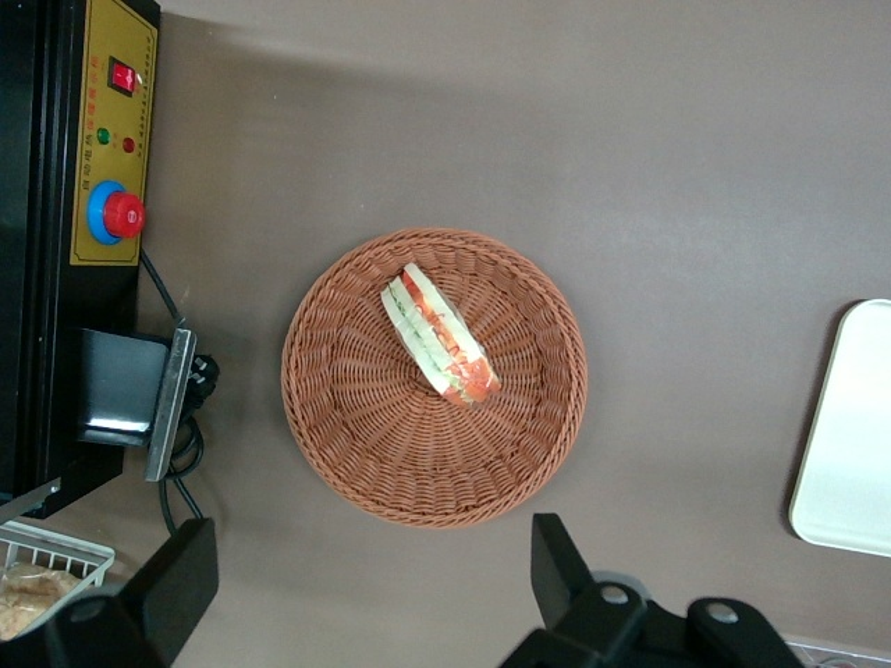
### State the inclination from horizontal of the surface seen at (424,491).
Roughly 53°

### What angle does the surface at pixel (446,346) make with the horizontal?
Roughly 24°

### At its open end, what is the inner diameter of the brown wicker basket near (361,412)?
Roughly 273 millimetres

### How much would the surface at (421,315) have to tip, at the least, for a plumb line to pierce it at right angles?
Roughly 41°

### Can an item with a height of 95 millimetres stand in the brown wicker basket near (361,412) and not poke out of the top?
No

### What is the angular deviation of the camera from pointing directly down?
Roughly 7°

